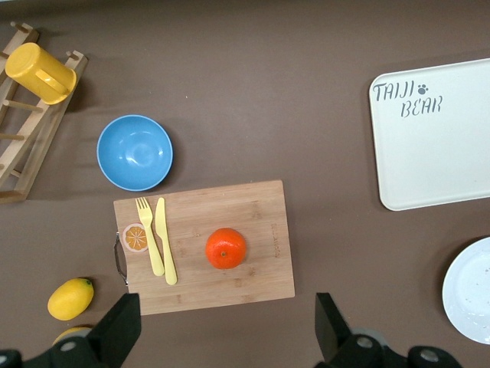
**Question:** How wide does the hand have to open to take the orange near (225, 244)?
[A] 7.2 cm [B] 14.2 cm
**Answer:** A

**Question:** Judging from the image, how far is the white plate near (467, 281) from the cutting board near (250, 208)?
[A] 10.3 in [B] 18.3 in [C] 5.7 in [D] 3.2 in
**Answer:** B

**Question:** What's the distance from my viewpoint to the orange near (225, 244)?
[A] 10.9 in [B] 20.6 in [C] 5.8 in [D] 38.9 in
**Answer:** B

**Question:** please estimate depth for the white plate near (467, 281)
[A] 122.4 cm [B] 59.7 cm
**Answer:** B

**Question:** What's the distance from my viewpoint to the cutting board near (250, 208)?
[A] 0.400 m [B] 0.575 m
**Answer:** B

